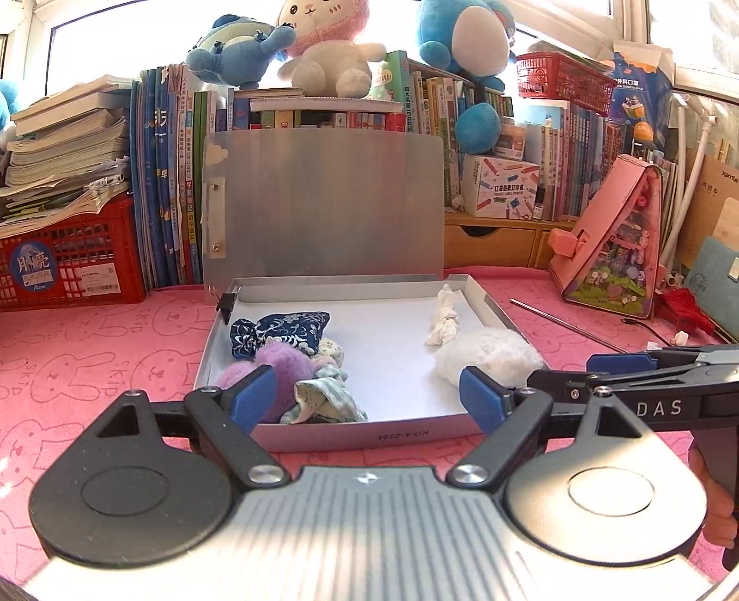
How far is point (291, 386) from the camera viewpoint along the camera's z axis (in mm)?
210

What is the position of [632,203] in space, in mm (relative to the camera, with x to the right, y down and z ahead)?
(374, -124, 375)

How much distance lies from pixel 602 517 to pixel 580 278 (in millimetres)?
498

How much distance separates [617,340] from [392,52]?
0.51m

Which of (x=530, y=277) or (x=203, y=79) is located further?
(x=530, y=277)

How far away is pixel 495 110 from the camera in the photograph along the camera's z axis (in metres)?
0.49

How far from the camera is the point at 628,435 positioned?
6.7 cm

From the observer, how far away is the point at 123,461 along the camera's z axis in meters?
0.05

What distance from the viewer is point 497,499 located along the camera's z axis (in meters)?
0.05

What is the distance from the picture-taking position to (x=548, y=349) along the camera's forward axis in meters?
0.36

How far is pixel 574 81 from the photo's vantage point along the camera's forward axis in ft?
1.54

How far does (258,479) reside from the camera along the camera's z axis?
57 millimetres

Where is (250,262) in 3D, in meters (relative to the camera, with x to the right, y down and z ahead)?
(-0.145, -0.034, 0.405)

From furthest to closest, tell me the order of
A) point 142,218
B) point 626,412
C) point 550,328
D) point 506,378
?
1. point 550,328
2. point 142,218
3. point 506,378
4. point 626,412

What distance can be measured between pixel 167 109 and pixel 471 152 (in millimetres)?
426

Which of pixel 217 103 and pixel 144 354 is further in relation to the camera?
pixel 217 103

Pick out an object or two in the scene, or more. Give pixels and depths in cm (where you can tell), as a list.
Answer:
- purple plush toy (282, 364)
- striped cloth (323, 399): 21.4 cm
- open grey box (360, 432): 21.8 cm
- pink worktop (93, 352): 28.0 cm
- blue patterned pouch (282, 330): 29.6 cm

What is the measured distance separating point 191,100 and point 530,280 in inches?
22.12
